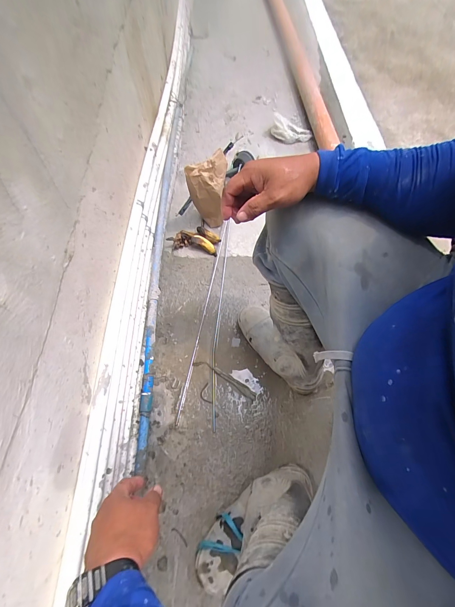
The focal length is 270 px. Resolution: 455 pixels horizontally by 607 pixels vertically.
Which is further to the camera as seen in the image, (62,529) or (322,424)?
(322,424)

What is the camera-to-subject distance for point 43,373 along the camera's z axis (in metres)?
0.349

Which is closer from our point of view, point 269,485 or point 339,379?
point 339,379

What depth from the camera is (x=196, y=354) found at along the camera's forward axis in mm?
770

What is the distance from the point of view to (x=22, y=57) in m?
0.292

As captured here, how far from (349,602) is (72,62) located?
27.77 inches

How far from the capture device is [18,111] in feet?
0.947

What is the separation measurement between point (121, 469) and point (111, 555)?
0.319 meters

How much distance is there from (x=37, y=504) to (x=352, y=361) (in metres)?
0.445

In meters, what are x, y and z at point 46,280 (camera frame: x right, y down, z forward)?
(-0.235, -0.029, 0.350)

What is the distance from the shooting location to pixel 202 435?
688 mm

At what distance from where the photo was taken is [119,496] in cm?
33.9

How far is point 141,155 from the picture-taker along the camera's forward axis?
743mm

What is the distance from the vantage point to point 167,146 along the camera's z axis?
89.7cm

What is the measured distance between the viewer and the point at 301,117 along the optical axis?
1.326m

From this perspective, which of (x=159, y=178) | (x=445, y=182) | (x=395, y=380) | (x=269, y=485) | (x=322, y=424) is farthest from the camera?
(x=159, y=178)

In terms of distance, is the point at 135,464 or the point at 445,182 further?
the point at 135,464

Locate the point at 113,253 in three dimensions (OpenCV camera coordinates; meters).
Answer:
(-0.240, -0.105, 0.571)

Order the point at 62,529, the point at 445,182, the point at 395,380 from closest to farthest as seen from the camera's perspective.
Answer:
the point at 395,380 < the point at 445,182 < the point at 62,529

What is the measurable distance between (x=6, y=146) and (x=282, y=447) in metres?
0.752

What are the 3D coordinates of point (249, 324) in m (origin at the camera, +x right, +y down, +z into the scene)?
(0.061, 0.057, 0.753)

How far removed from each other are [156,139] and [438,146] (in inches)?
28.60

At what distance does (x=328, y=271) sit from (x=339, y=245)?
4.1 cm
